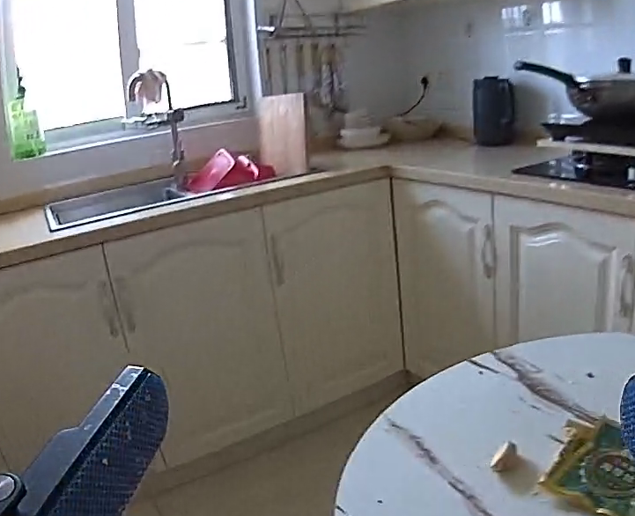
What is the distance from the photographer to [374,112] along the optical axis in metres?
2.235

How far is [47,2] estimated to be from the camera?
162.7 centimetres

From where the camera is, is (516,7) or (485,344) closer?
(485,344)

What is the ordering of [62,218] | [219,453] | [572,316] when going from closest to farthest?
[572,316] < [62,218] < [219,453]

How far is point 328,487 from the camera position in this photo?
148.9cm

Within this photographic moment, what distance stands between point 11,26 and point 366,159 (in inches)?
52.91

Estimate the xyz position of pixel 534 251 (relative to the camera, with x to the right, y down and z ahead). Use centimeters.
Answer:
(52.1, -1.2, 124.3)

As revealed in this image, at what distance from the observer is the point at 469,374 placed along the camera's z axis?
2.093 ft

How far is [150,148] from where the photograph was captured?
5.852 ft

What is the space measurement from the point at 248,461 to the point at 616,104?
1462 millimetres

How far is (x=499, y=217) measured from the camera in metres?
1.313

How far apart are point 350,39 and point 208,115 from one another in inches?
26.25

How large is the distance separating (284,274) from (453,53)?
46.09 inches

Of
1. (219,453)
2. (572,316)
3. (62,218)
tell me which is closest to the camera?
(572,316)

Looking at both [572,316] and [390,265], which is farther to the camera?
[390,265]

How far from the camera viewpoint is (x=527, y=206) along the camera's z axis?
1223 mm

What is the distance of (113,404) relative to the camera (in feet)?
0.315

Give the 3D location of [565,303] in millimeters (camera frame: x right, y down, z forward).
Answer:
(585, 115, 1197)

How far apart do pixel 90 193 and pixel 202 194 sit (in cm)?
49.7

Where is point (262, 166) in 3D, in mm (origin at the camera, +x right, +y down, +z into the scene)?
(-181, -295, 1761)

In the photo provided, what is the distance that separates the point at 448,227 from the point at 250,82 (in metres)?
1.007

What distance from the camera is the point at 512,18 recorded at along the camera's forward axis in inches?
68.28

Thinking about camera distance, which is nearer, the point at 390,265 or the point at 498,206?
the point at 498,206
